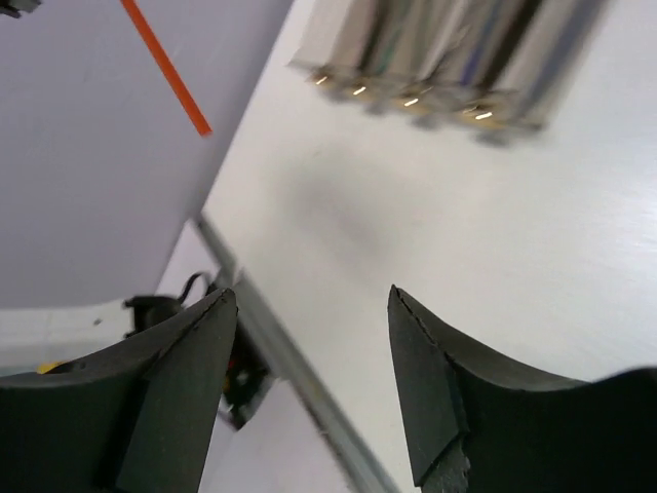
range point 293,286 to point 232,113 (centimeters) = 39.6
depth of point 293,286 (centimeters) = 52.0
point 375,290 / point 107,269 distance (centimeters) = 58.7
